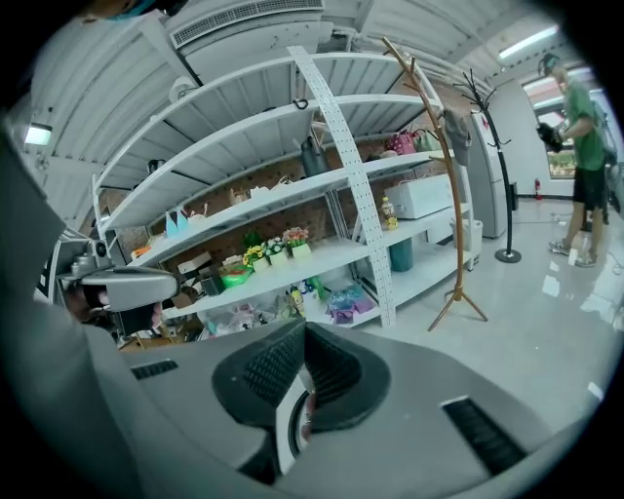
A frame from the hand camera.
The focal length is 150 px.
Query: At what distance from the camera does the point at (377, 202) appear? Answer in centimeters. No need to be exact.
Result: 136cm, roughly.
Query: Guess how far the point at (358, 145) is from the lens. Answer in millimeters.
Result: The point at (358, 145) sits about 1236mm away.
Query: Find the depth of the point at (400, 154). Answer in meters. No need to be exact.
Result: Roughly 0.82m from the viewpoint.
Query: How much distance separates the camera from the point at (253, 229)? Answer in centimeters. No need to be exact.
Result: It's 132cm away.
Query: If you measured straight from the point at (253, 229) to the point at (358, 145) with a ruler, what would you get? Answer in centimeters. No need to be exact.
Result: Best guess: 130cm.
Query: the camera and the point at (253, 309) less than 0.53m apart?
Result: no
